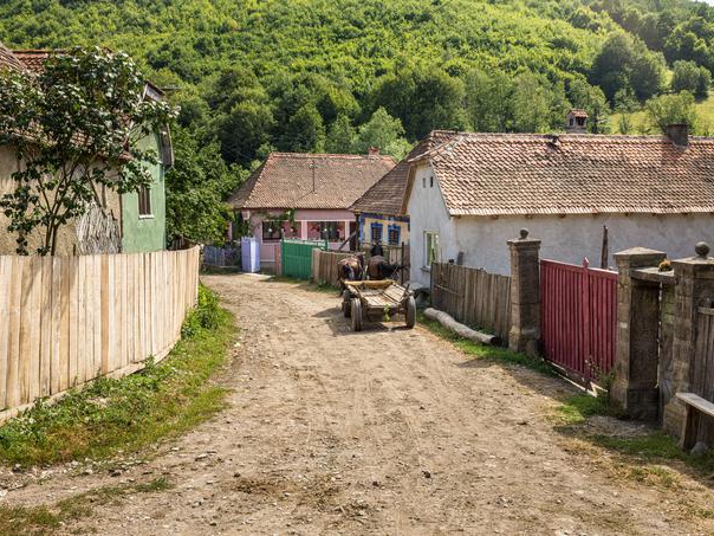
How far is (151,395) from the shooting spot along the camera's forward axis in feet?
31.3

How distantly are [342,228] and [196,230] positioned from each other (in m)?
13.7

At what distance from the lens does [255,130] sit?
63776 mm

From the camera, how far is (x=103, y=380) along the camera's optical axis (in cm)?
937

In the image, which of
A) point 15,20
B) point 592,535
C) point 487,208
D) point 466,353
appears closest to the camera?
point 592,535

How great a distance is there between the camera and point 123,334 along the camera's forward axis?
33.8 ft

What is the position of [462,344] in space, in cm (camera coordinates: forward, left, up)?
(1441, -209, -152)

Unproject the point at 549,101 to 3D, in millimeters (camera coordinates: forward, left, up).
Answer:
(79170, -20906, 18141)

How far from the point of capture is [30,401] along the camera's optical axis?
801 centimetres

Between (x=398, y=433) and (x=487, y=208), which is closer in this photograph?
(x=398, y=433)

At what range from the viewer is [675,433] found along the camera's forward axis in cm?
807

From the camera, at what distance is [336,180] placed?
1582 inches

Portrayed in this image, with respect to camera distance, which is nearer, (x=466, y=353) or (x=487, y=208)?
(x=466, y=353)

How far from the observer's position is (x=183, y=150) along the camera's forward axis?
26150mm

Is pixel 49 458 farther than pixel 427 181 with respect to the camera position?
No

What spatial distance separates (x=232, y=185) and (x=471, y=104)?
40242mm

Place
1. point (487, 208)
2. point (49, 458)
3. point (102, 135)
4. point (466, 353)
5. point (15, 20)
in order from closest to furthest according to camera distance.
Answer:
point (49, 458), point (102, 135), point (466, 353), point (487, 208), point (15, 20)

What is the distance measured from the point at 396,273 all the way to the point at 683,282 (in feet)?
52.3

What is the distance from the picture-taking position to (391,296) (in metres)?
17.4

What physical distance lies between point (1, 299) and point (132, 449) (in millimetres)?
2059

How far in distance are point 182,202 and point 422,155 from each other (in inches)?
342

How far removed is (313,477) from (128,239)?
12.3m

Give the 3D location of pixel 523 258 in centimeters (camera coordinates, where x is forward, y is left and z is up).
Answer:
(1295, -296, 17)
